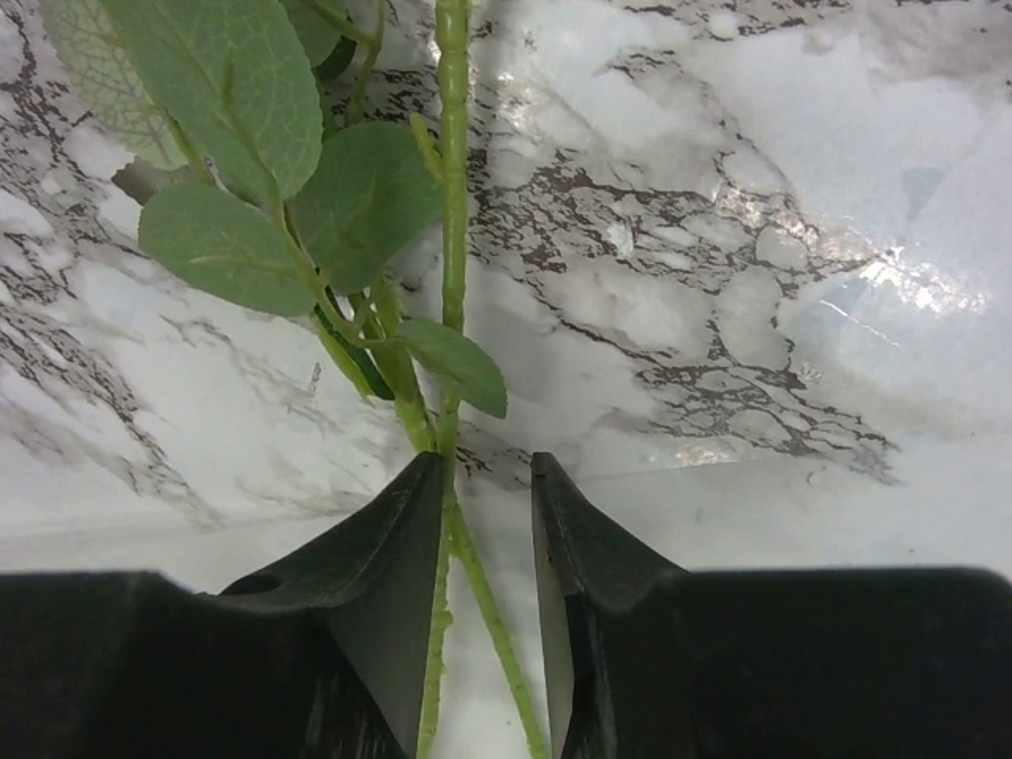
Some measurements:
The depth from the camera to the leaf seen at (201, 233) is 4.7 inches.
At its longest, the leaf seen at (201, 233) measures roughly 1.3 inches.
